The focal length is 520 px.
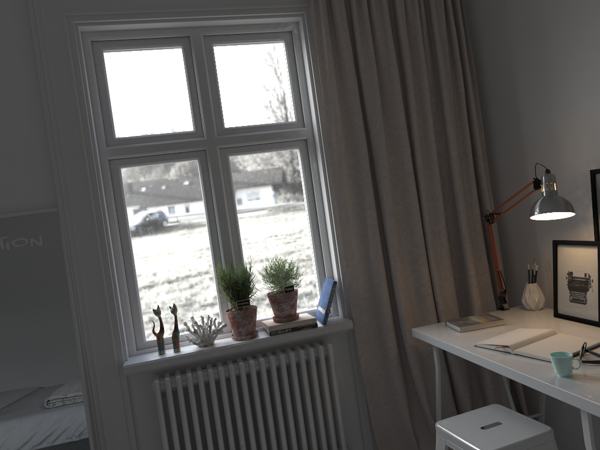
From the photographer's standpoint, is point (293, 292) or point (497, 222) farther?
point (497, 222)

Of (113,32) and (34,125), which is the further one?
(113,32)

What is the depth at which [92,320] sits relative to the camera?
7.57ft

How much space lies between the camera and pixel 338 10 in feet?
8.23

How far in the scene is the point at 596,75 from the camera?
2.04 m

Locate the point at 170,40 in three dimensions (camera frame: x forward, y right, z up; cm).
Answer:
(252, -63, 89)

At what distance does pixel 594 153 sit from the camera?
6.89 ft

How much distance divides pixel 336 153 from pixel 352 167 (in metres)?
0.11

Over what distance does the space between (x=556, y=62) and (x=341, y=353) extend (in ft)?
5.44

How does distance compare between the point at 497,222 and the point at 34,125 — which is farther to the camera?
the point at 497,222

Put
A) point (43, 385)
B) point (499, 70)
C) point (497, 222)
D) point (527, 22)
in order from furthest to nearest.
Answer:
1. point (497, 222)
2. point (499, 70)
3. point (527, 22)
4. point (43, 385)

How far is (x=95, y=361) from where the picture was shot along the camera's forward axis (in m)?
2.31

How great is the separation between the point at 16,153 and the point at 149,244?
693 mm

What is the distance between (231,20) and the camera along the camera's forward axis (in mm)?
2515

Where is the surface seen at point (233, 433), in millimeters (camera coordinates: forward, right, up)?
(2483, -318, -1004)

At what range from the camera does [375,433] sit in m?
2.58

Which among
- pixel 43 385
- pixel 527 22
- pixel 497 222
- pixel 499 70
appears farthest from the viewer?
pixel 497 222

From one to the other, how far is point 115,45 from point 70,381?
1.54 m

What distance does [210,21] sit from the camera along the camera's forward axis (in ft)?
8.17

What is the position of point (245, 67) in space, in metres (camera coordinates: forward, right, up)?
(2.64, -0.28, 0.79)

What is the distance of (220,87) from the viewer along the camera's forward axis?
261 cm

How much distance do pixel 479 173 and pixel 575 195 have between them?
54cm

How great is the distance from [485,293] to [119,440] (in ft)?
6.22
